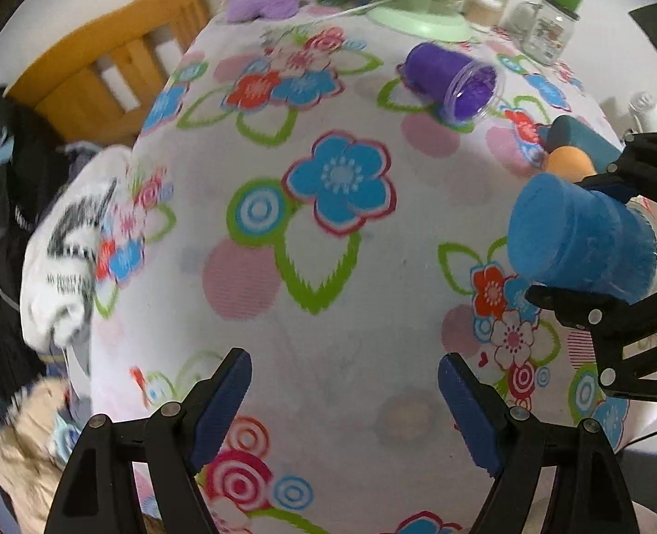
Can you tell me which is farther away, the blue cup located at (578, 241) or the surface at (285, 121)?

My answer is the surface at (285, 121).

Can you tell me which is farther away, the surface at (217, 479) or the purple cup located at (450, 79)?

My answer is the purple cup located at (450, 79).

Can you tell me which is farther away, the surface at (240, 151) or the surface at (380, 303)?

My answer is the surface at (240, 151).

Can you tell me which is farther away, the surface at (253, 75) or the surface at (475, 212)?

My answer is the surface at (253, 75).

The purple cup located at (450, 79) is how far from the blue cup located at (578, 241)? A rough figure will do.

Around 18 cm, point to point.

